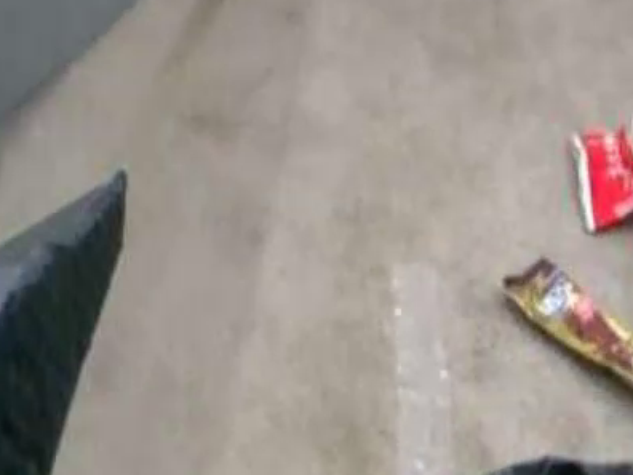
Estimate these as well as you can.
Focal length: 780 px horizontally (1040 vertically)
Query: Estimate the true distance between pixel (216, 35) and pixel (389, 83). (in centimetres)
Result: roughly 26.4 centimetres
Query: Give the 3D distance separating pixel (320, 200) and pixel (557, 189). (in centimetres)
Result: roughly 28.2 centimetres
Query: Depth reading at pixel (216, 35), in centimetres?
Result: roughly 114.5 centimetres
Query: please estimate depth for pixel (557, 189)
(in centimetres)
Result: roughly 90.6 centimetres
